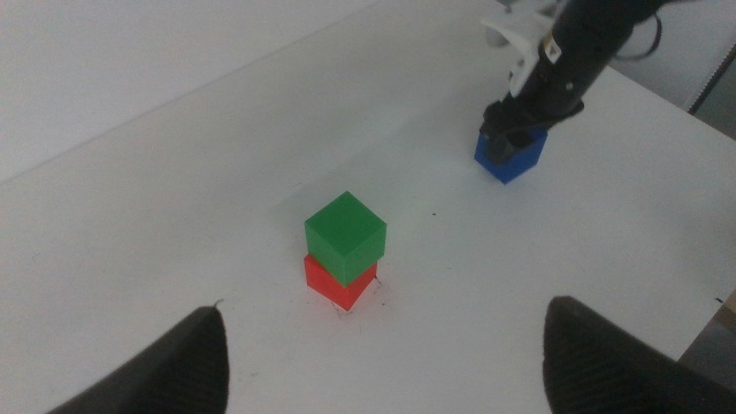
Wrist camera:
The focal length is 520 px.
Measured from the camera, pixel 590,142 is 62.0 centimeters away.
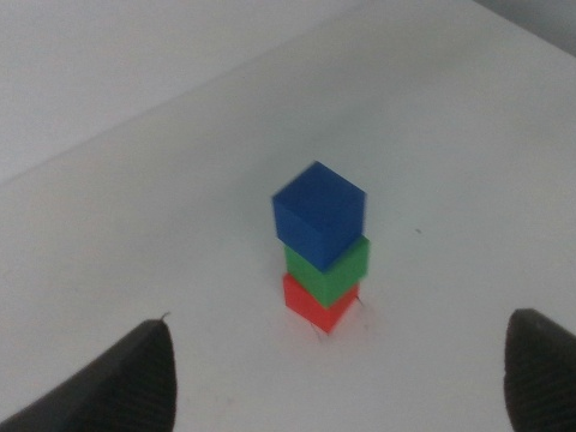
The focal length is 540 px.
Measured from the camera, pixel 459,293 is 49.8 centimeters away.
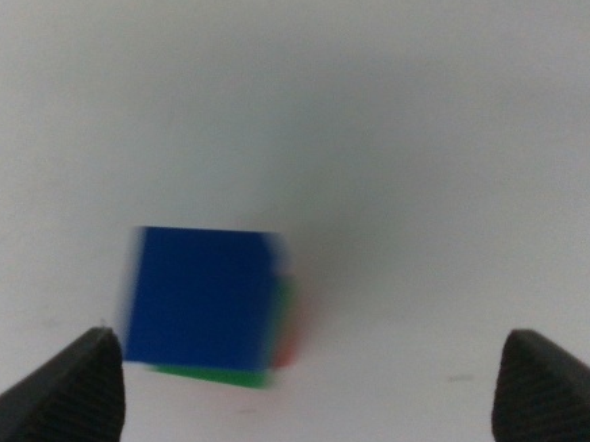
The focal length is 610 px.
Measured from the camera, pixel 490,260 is 36.6 centimeters away.
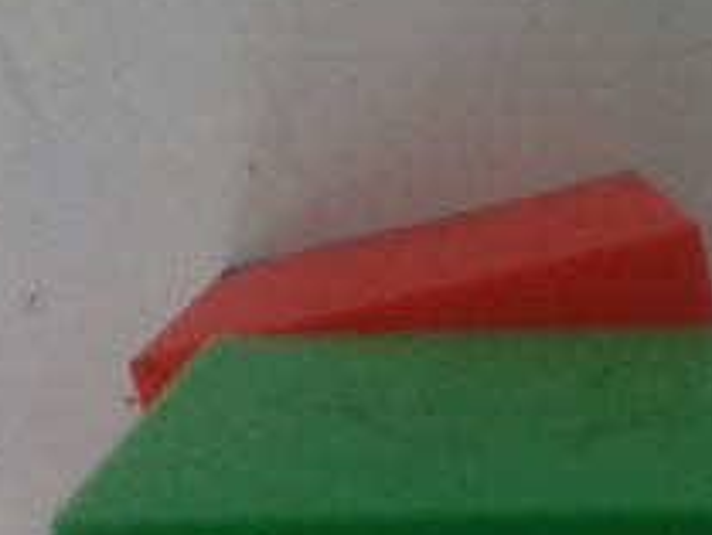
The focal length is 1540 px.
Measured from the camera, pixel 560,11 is 16.7 centimeters away.
